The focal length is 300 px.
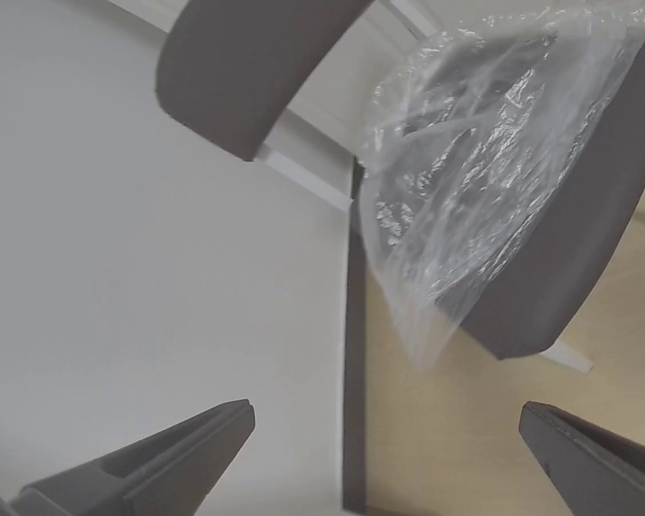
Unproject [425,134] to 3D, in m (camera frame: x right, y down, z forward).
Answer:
(0.100, -0.126, 0.272)

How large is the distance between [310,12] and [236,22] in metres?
0.102

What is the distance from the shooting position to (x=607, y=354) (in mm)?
376

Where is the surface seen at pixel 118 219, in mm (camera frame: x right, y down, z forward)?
(-497, -91, 658)

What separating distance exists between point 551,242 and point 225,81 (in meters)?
0.422

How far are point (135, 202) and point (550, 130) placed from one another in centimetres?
83.6

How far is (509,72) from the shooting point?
0.216 m

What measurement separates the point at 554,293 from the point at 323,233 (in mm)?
918

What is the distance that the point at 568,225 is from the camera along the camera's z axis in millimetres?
175

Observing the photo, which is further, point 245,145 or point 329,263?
point 329,263

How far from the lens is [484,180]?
0.214 meters

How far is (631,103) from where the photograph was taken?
5.87 inches

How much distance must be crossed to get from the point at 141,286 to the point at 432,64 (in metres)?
0.702

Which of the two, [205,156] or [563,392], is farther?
[205,156]

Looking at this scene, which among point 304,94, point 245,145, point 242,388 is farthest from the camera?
point 304,94

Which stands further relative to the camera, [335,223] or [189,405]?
[335,223]

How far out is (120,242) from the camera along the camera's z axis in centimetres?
64.5

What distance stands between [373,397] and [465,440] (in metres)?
0.333

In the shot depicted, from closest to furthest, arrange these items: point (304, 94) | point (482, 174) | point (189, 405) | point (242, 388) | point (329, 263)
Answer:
1. point (482, 174)
2. point (189, 405)
3. point (242, 388)
4. point (304, 94)
5. point (329, 263)

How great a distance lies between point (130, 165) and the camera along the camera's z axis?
28.38 inches

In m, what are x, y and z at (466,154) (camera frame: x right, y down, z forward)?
(0.123, -0.093, 0.231)

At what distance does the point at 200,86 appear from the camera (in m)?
0.357

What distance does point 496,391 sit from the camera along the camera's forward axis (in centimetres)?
54.6
